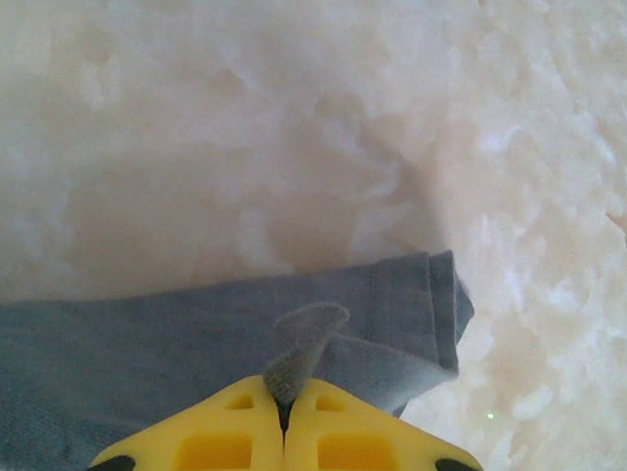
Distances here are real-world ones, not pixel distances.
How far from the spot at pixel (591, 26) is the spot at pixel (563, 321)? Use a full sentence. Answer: Taking depth into account, the spot at pixel (563, 321) and the spot at pixel (591, 26) are 6 in apart.
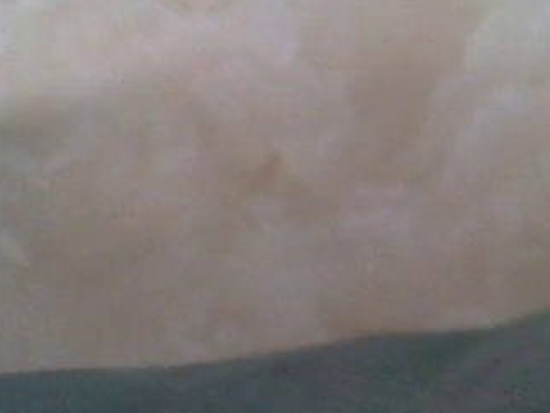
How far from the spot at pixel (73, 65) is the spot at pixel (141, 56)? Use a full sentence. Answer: Taking depth into account, the spot at pixel (141, 56) and the spot at pixel (73, 65) are 1 in apart.
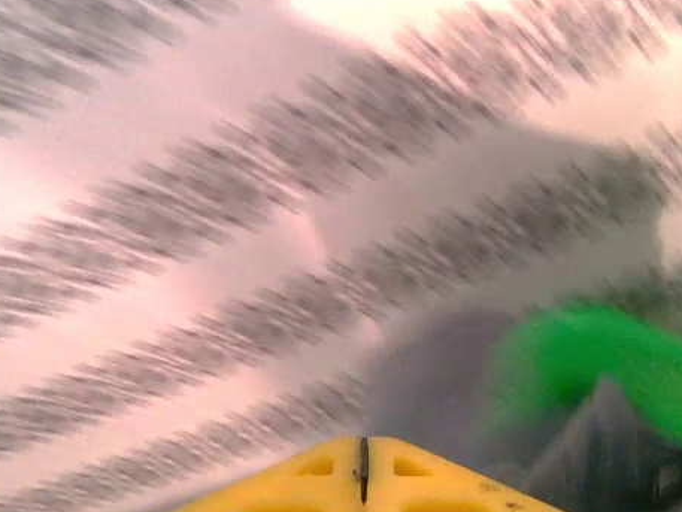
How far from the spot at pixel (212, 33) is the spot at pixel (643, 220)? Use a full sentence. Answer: Taking depth into account, the spot at pixel (643, 220) and the spot at pixel (212, 33) are 13 in apart.
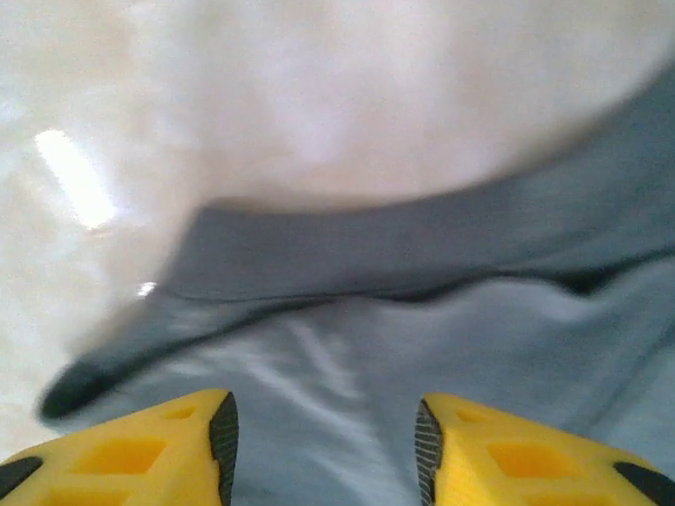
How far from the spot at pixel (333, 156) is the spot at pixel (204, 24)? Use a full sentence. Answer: Taking depth into account, the spot at pixel (204, 24) and the spot at pixel (333, 156) are 2 in apart.
